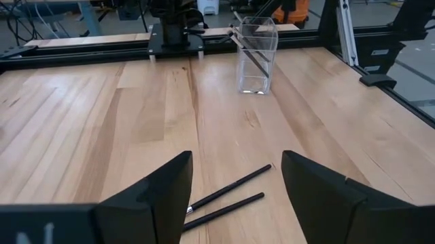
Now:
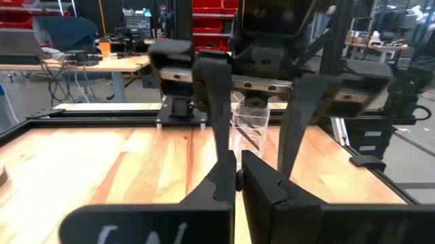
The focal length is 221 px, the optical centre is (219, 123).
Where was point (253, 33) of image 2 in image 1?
moved
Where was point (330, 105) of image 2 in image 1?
moved
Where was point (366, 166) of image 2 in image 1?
[377, 85]
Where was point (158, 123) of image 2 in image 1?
[150, 55]
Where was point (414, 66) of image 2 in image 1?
out of view
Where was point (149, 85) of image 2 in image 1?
[127, 17]
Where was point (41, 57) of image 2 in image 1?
out of view
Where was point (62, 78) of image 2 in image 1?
[21, 14]
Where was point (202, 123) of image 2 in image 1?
[200, 51]
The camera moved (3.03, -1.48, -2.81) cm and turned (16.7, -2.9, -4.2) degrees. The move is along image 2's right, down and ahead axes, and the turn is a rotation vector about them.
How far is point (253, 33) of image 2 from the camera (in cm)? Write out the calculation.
Match in image 1: it moved, so can't triangulate
Depth by eye ≈ 16.9 cm
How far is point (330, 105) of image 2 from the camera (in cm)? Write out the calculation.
Match in image 1: it moved, so can't triangulate
Depth by eye ≈ 18.4 cm
